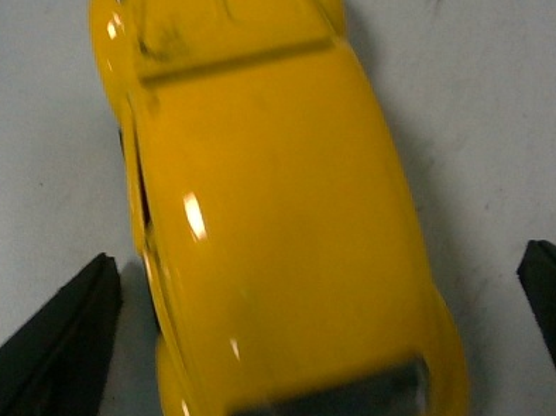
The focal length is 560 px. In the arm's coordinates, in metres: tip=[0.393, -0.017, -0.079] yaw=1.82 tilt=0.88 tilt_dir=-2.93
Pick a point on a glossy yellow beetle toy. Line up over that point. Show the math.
Glossy yellow beetle toy: pixel (271, 217)
Going straight down, the gripper lands at: (294, 265)
Offset right in the picture ≈ -0.005 m
Offset up in the picture ≈ 0.003 m
Picture right, in the arm's axes = (cos(yaw), sin(yaw)) = (cos(1.82), sin(1.82)) = (-0.247, 0.969)
Picture up, in the arm's axes = (-sin(yaw), cos(yaw)) = (-0.969, -0.247)
Move = offset right × picture right + offset up × picture up = -0.005 × (-0.247, 0.969) + 0.003 × (-0.969, -0.247) = (-0.002, -0.006) m
New position = tip + move = (0.393, -0.017) + (-0.002, -0.006) = (0.391, -0.023) m
Length of the move = √((-0.002)² + (-0.006)²) = 0.006 m
Lined up before moving (within 0.02 m)? 0.006 < 0.02, so yes
